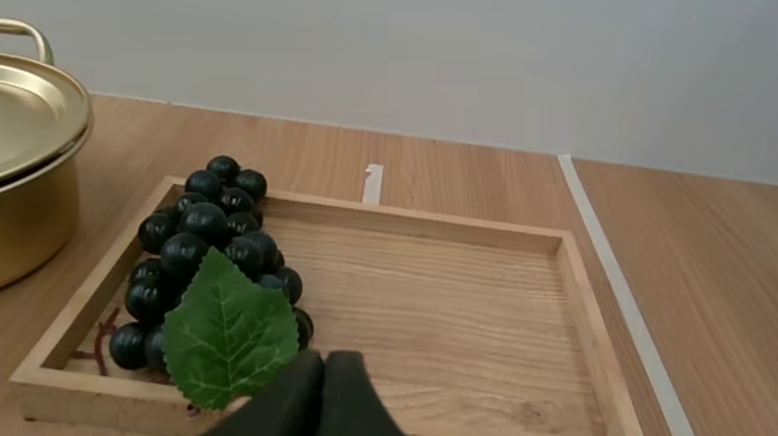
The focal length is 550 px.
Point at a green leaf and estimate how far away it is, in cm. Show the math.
Pixel: (233, 329)
Edge pixels: (188, 399), (261, 289)
Size in the image = √((261 - 188)² + (399 - 289)²) = 132 px
True size ≈ 4.9 cm
Distance from the camera = focal length · true size / size in the image = 550 · 4.9 / 132 = 20.4 cm
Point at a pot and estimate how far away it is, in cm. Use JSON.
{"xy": [12, 113], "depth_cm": 29.0}
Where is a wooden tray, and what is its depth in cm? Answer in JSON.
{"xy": [471, 317], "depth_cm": 29.9}
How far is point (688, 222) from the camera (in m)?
0.424
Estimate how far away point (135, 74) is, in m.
0.466
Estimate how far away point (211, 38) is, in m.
0.445
